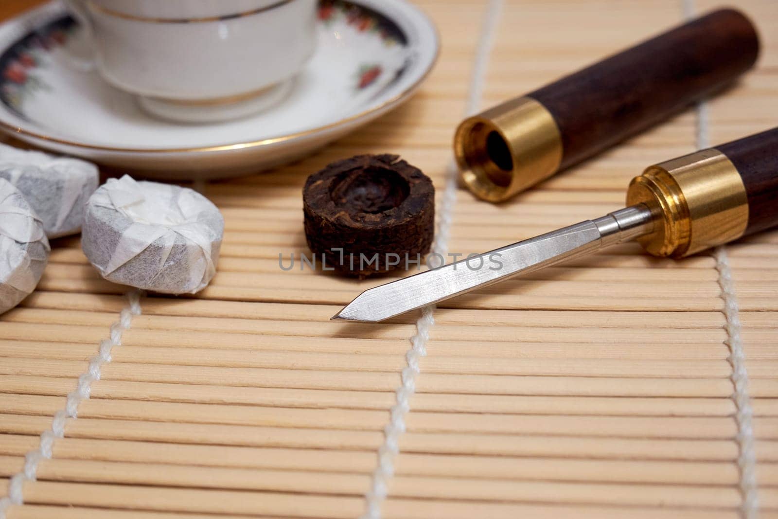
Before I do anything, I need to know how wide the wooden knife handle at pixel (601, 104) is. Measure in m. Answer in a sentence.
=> The real-world width of the wooden knife handle at pixel (601, 104) is close to 0.018 m.
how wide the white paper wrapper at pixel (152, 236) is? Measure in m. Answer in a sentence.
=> The width of the white paper wrapper at pixel (152, 236) is 0.028 m.
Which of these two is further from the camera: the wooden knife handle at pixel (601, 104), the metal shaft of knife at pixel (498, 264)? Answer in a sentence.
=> Of the wooden knife handle at pixel (601, 104) and the metal shaft of knife at pixel (498, 264), the more distant from the viewpoint is the wooden knife handle.
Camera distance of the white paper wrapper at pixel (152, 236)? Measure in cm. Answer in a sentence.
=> From the viewpoint of this photo, the white paper wrapper at pixel (152, 236) is 22.3 cm away.
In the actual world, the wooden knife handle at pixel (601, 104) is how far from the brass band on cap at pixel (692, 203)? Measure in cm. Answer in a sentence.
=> A string stretched from the wooden knife handle at pixel (601, 104) to the brass band on cap at pixel (692, 203) would measure 4.3 cm.
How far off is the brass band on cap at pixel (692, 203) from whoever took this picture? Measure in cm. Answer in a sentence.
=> The camera sees the brass band on cap at pixel (692, 203) at a depth of 22.9 cm.
